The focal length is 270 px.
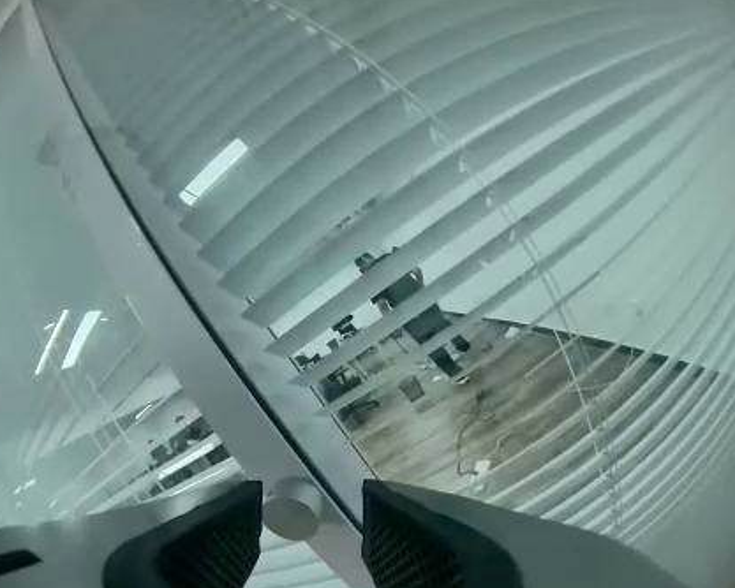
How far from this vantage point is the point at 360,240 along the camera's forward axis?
5.30 inches

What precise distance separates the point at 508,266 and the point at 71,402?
1.150ft

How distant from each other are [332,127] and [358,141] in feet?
0.054

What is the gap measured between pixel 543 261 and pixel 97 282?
0.284m

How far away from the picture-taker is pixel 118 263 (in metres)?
0.093

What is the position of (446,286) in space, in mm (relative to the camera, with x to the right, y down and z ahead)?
(39, -5, 135)

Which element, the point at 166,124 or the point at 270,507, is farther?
the point at 166,124

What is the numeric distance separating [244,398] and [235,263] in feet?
0.242

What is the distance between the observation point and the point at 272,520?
0.255 feet

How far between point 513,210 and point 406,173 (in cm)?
5.9

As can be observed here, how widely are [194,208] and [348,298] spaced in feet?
0.329

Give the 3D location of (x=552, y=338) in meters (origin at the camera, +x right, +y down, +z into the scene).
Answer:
(0.103, 0.020, 0.137)

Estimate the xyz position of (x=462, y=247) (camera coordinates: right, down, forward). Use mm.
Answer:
(48, -24, 138)

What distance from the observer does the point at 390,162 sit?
0.137m

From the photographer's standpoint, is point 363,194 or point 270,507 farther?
point 363,194

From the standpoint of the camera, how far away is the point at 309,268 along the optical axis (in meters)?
0.132

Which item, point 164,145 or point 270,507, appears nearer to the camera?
point 270,507

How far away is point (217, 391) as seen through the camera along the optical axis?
0.293 feet

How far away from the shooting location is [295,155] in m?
0.136

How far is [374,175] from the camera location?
0.447ft

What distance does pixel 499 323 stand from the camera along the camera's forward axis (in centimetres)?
13.7
